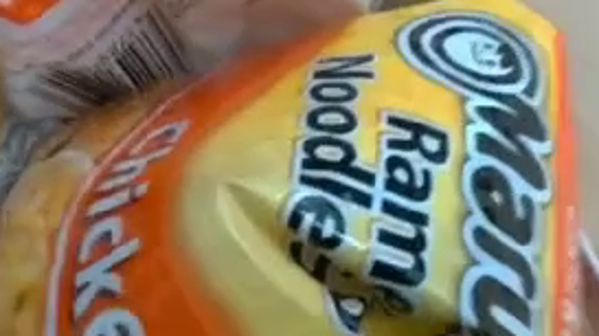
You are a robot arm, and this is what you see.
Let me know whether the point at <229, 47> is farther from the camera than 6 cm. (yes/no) Yes.
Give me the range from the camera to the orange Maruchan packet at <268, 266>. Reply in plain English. Maybe 7.7 cm.
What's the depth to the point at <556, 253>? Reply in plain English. Its depth is about 9.0 cm.
